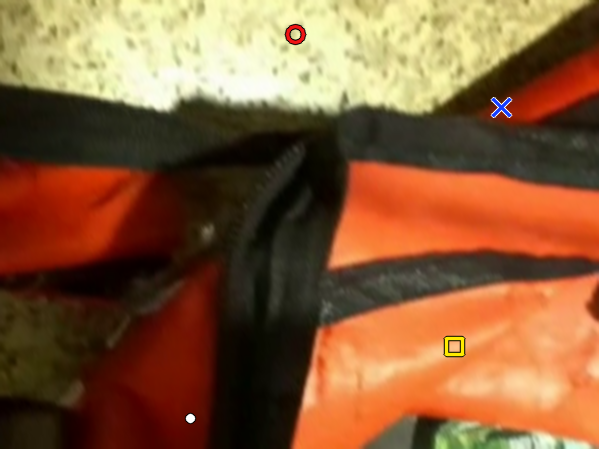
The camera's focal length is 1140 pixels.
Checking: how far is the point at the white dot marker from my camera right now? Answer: Approximately 224mm.
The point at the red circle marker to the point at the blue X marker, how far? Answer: Approximately 56mm.
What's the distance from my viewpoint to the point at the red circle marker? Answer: Approximately 301mm.
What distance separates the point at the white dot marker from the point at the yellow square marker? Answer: Approximately 81mm.
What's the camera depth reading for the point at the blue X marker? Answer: Approximately 299mm.
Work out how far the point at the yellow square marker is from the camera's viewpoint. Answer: Approximately 278mm.
